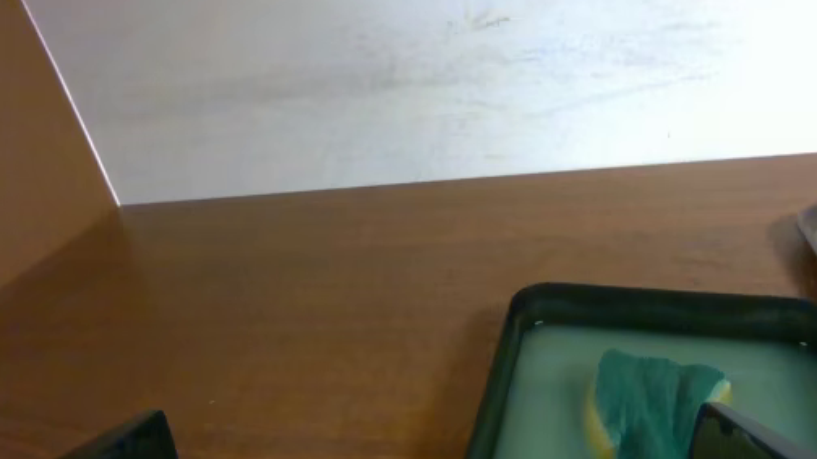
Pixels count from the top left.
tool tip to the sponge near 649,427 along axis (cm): 12.1
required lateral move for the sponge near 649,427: right
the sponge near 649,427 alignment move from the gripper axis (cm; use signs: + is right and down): [10.5, 11.9]
